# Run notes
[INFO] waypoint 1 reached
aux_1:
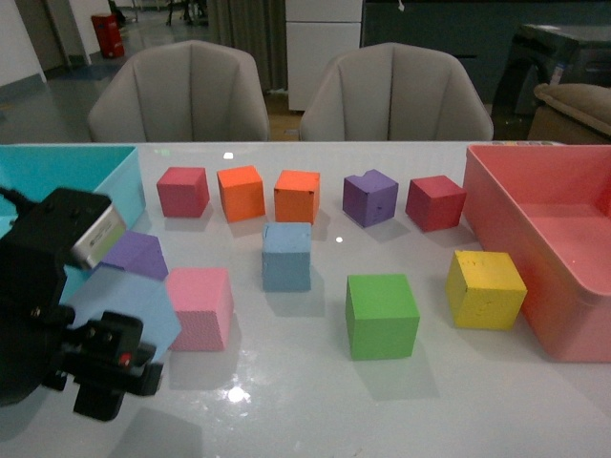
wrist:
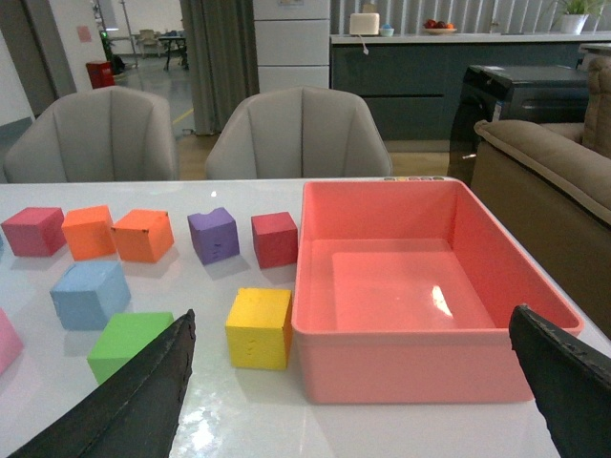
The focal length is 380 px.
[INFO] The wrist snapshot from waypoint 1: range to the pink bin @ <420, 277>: 0.549 m
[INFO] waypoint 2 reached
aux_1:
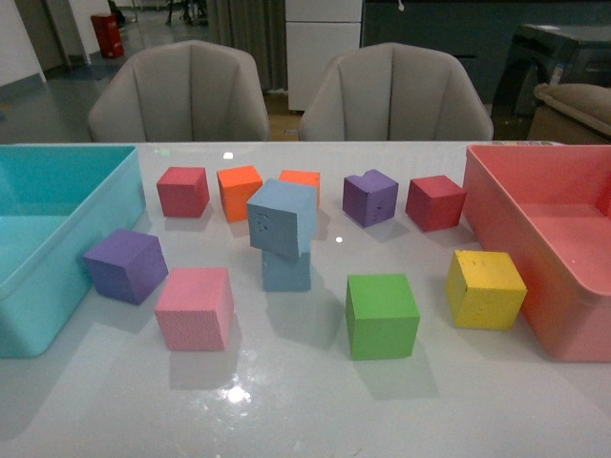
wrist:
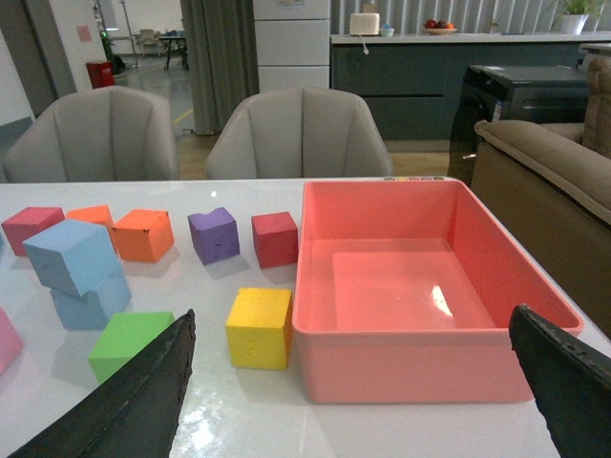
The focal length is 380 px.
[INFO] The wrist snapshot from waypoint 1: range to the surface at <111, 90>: 1.051 m
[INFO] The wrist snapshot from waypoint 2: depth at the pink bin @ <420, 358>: 0.333 m
